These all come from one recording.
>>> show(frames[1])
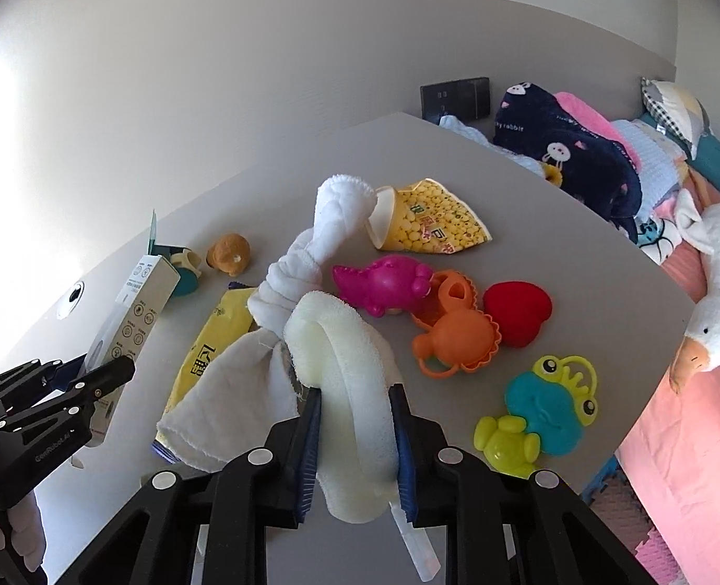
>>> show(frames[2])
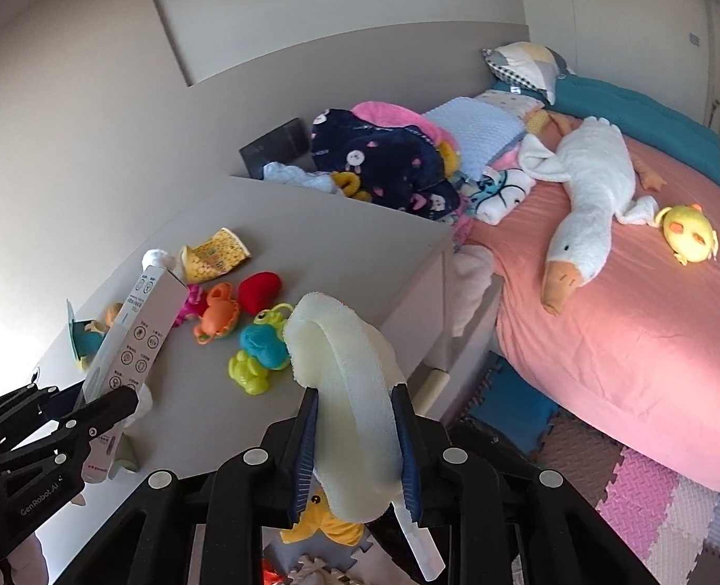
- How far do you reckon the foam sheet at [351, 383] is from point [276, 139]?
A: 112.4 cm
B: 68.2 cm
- B
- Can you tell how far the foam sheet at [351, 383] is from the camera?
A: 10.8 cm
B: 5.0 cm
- A
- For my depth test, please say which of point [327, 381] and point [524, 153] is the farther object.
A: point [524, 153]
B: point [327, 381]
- A
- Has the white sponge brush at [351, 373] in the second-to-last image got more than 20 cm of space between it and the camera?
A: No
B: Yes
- A
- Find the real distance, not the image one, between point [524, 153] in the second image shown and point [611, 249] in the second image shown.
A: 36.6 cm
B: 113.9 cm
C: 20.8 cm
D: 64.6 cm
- A
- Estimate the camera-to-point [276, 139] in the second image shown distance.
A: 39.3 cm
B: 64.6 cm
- B
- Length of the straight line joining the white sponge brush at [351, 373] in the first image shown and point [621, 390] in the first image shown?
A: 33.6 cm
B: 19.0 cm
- B
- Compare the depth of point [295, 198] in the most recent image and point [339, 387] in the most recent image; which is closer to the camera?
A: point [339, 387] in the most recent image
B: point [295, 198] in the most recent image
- A
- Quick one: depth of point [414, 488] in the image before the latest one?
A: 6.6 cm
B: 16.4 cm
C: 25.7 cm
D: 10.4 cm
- A
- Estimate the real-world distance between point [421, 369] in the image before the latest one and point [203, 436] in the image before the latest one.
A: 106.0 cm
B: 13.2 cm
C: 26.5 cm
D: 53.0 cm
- B
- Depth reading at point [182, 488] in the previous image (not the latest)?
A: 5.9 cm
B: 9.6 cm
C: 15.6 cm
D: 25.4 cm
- A
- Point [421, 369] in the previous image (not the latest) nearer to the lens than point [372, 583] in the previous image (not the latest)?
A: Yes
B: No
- B
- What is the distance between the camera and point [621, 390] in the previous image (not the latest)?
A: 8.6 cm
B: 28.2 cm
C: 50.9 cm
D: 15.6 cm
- D
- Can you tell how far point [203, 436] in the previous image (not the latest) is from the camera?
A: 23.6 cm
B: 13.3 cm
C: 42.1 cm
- B
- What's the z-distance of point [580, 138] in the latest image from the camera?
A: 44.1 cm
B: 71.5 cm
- B
